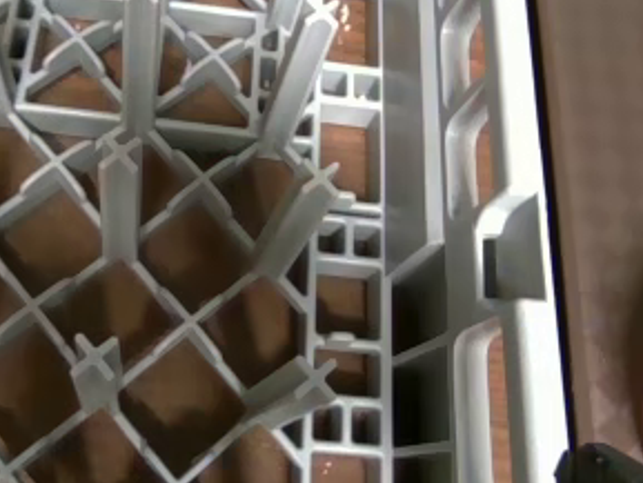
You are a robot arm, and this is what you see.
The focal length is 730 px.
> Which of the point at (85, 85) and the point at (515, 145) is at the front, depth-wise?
the point at (515, 145)
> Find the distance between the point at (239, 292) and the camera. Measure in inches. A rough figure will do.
about 10 inches
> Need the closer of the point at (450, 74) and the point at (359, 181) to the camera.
the point at (450, 74)
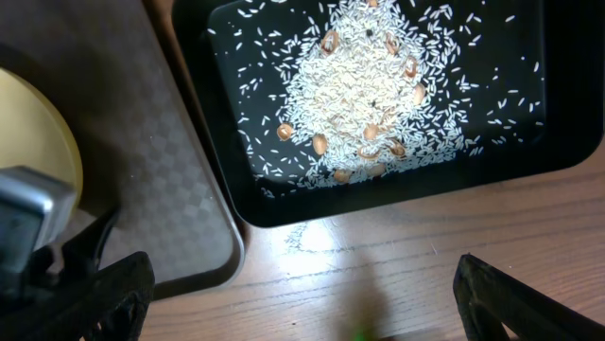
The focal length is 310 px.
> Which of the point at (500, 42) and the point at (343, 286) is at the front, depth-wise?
the point at (500, 42)
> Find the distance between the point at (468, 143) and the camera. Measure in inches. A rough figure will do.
about 10 inches
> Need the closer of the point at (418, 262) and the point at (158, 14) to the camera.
the point at (158, 14)
